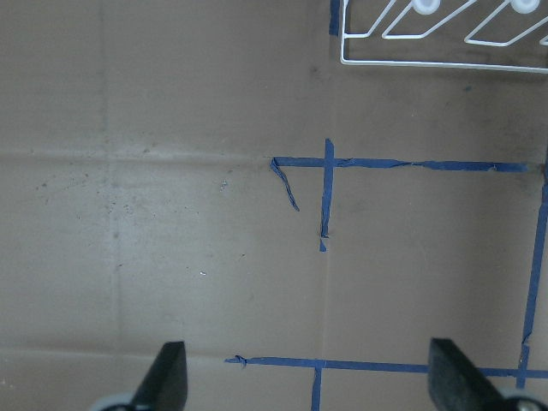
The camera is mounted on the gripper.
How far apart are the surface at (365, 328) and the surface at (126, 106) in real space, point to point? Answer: around 14.8in
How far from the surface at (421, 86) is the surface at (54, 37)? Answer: around 16.0in
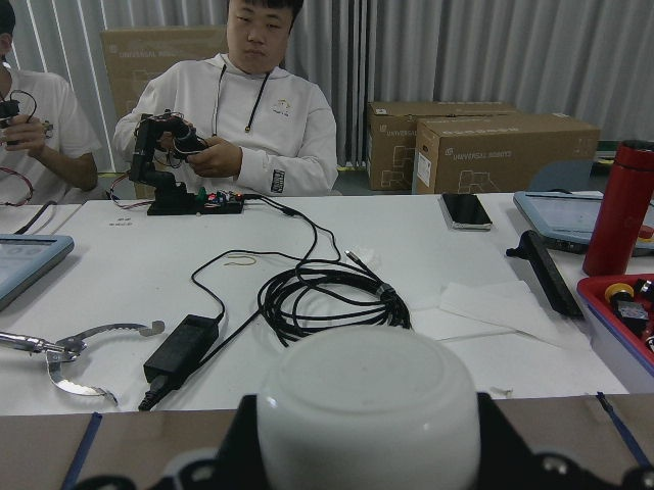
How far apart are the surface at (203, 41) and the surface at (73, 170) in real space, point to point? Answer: around 58.1in
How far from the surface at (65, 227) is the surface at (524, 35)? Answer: around 118.8in
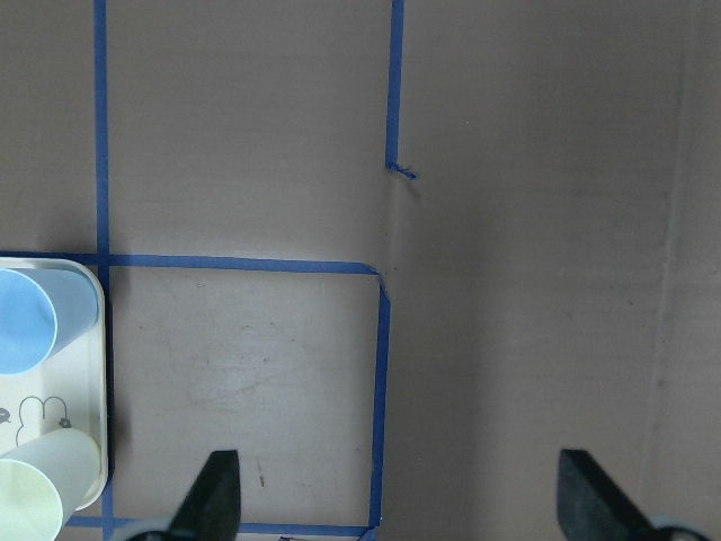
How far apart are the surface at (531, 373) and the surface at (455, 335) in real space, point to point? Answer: around 2.9in
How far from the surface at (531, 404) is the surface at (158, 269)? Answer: around 13.5in
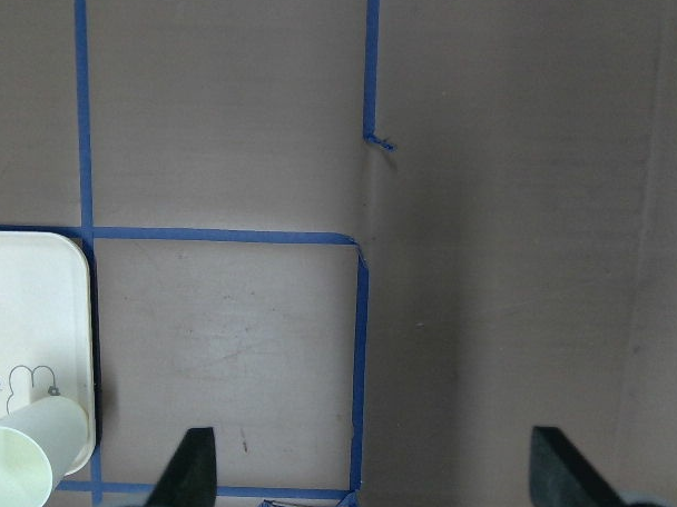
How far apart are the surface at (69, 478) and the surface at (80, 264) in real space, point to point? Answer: around 8.1in
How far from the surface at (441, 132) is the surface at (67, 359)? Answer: around 15.2in
